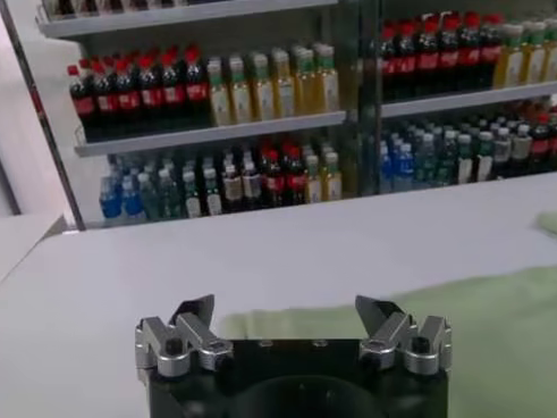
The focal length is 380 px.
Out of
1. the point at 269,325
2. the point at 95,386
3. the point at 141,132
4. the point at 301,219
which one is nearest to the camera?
the point at 95,386

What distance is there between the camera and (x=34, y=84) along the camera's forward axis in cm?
101.9

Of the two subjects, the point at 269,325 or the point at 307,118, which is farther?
the point at 307,118

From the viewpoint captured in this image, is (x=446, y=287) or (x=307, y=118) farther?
(x=307, y=118)

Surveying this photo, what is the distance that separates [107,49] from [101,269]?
125.7cm

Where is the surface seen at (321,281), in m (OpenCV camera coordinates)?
(0.040, 0.068, 0.353)

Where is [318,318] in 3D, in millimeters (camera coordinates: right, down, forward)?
(32, 91, 311)

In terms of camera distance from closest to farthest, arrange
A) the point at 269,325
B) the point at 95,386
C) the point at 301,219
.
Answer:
the point at 95,386, the point at 269,325, the point at 301,219

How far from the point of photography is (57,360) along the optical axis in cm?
28.7

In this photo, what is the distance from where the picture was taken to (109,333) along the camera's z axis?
0.311 metres

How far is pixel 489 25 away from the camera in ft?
4.025

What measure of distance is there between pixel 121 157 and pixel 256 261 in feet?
4.229

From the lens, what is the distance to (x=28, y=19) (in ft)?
4.363

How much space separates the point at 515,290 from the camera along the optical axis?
322 mm

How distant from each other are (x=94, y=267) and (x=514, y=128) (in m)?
1.505

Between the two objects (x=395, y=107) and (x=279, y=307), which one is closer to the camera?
(x=279, y=307)

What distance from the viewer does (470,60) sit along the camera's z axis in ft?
4.117

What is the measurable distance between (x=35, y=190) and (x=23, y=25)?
0.890 metres

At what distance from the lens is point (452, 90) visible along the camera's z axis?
1.300 meters

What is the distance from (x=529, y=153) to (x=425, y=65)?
0.532 metres

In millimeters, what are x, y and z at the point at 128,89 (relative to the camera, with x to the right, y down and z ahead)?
(-468, -372, 1148)

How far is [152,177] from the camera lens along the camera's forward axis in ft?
4.201

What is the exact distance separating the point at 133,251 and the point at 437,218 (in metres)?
0.351
